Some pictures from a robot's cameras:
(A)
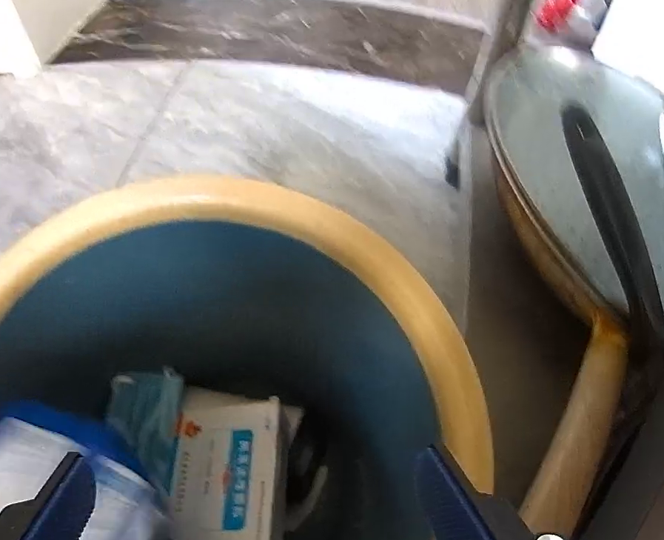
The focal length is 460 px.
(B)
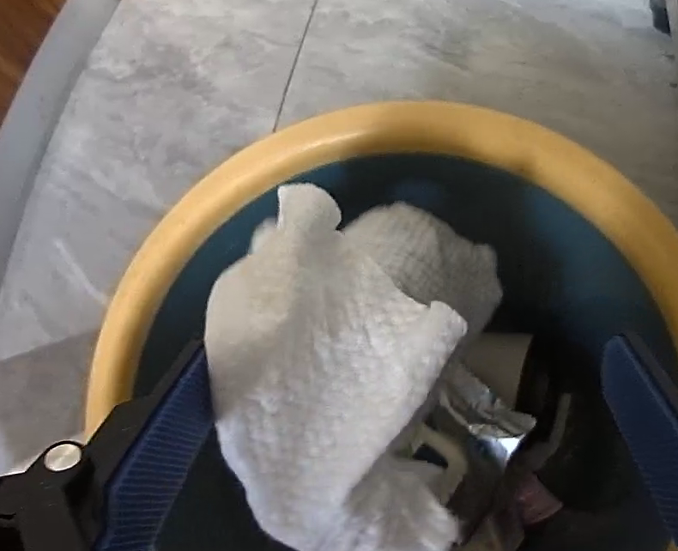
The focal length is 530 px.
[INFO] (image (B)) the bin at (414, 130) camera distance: 19.9 centimeters
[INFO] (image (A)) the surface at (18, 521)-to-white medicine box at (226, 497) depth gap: 15.3 centimeters
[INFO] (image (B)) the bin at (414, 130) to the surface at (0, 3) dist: 74.1 centimeters
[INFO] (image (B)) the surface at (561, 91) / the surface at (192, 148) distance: 42.2 centimeters
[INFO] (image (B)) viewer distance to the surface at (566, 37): 46.4 centimeters
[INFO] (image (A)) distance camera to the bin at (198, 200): 20.9 centimeters
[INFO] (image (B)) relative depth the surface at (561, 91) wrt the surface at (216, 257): 21.2 centimeters
